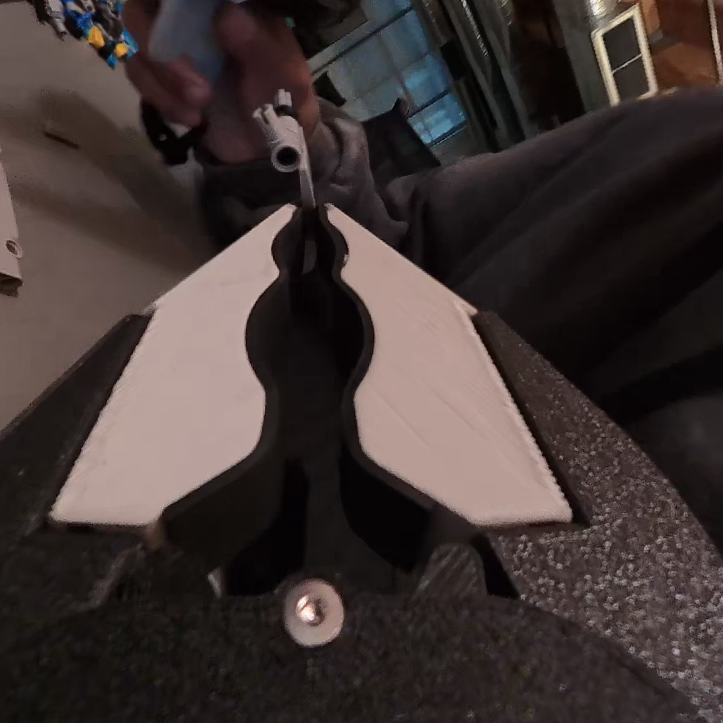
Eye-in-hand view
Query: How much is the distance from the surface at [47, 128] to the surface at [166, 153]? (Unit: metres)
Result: Around 0.073m, point to point.
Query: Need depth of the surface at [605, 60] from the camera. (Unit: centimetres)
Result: The surface at [605, 60] sits about 356.3cm away.
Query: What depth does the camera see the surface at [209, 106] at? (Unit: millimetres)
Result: It's 277mm away.
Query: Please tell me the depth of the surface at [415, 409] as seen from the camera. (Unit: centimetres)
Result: Estimated at 8.1cm.
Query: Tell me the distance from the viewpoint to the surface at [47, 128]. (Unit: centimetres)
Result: Its depth is about 23.1cm.
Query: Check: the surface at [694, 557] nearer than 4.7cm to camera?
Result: No.
